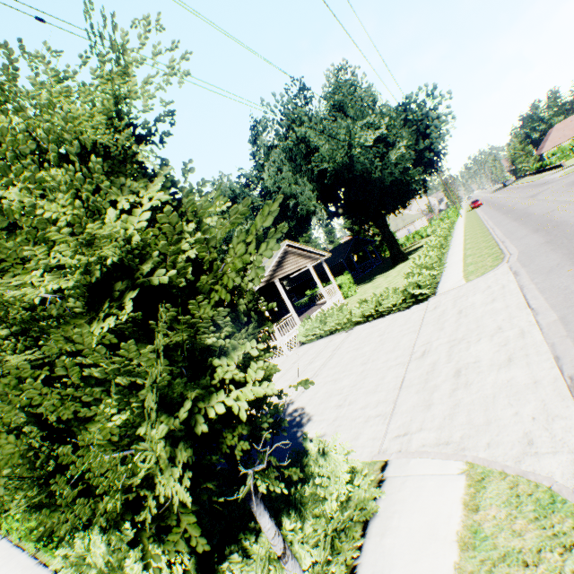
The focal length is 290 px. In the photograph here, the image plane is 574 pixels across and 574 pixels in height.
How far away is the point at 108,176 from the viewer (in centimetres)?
269

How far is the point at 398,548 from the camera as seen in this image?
12.0 feet

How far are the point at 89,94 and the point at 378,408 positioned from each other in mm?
7646

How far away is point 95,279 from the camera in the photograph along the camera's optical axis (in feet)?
7.43

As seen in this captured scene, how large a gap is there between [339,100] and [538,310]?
30.2 metres

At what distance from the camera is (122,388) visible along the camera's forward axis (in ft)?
6.72

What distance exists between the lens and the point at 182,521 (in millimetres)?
2586

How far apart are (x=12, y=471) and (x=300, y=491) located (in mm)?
3326

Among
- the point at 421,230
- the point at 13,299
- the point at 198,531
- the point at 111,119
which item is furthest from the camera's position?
the point at 421,230

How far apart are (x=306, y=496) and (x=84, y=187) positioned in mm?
4628

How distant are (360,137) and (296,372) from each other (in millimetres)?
17135

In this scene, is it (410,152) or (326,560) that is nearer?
(326,560)

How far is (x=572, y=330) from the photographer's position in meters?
6.13

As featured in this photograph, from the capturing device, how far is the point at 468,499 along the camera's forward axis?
3797 mm

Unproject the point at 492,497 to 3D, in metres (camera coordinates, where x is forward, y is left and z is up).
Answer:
(3.66, -2.63, -2.69)

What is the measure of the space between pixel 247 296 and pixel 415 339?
8.33 meters

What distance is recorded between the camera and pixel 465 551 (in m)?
3.26

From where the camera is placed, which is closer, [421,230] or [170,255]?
[170,255]

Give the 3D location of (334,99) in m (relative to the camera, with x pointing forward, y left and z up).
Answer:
(30.36, -4.98, 19.88)

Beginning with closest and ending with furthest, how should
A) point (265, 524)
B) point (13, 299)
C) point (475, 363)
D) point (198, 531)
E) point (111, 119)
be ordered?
1. point (13, 299)
2. point (198, 531)
3. point (111, 119)
4. point (265, 524)
5. point (475, 363)

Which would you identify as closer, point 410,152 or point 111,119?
point 111,119

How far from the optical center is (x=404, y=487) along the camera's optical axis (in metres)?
4.47

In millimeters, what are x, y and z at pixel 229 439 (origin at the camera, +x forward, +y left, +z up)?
(2666, 537, -1412)
